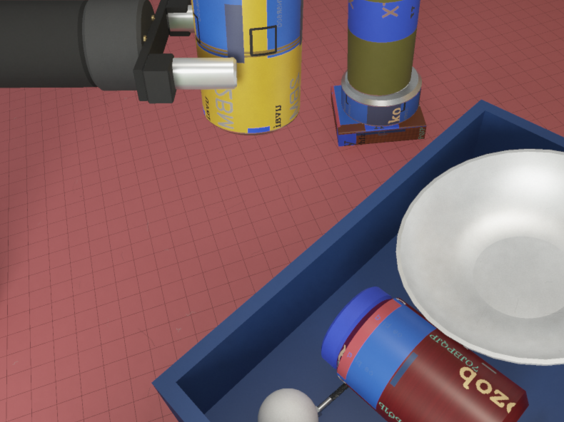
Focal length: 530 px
Question: Find the distance between the bolt seen at <330, 398> and the camera. No need to be exact. Reply in plain English.
Answer: The camera is 40 cm from the bolt seen at <330, 398>.

Question: What is the depth value of the jar seen at <415, 368>? No need to be exact. Reply in plain English.
Answer: The depth is 34 cm.

Question: From where this photo was taken, how far away is the point at <441, 394>? No need to be exact. Reply in plain English.
Answer: Close to 33 cm.

Question: Say which is nearer to the lens: the point at <85, 205> or the point at <5, 11>. Reply in plain English.
Answer: Pretty sure it's the point at <5, 11>.

Question: Where along the depth axis is the point at <8, 118>, counting from the camera? No need to be exact. Reply in plain English.
Answer: Roughly 66 cm from the viewpoint.

Question: Taking the point at <181, 349> as the closer one, how much farther is the point at <445, 124>? No need to be exact. Reply in plain English.
Answer: Estimated 15 cm.

Question: What distance separates the point at <413, 274> from the camera? No need to be exact. Reply in plain English.
Answer: I'd say 40 cm.

